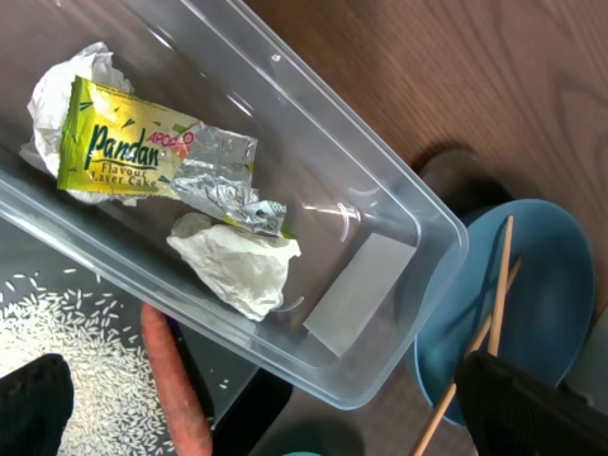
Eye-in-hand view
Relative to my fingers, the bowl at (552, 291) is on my right.
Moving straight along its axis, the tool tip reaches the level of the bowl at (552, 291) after 10.0 in.
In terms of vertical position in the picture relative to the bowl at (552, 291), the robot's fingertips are further down.
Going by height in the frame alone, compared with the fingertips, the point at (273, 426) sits lower.
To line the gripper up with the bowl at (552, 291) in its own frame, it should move 11.0 in to the right and 6.1 in down.
